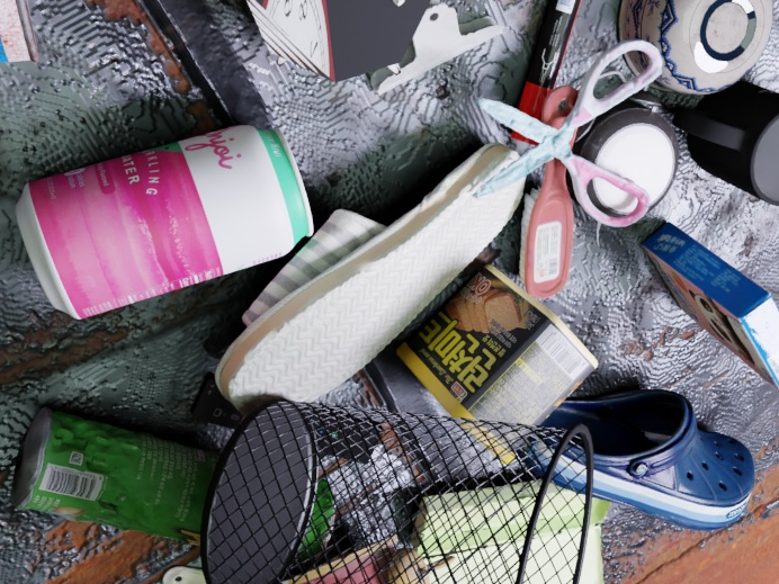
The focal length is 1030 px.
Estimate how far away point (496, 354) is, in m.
0.74
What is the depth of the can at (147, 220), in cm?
65.6
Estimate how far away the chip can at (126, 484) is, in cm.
75.3
